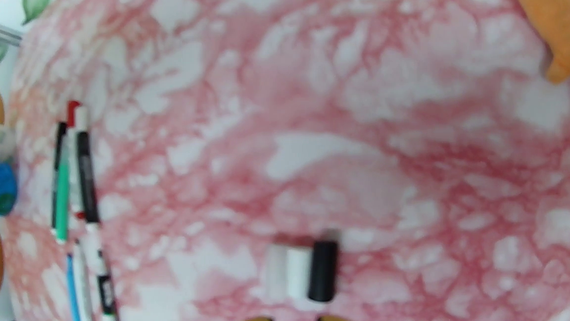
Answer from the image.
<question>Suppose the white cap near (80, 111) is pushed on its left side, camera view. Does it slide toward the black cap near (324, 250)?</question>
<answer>yes</answer>
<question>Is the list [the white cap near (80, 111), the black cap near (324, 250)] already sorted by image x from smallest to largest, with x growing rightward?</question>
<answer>yes</answer>
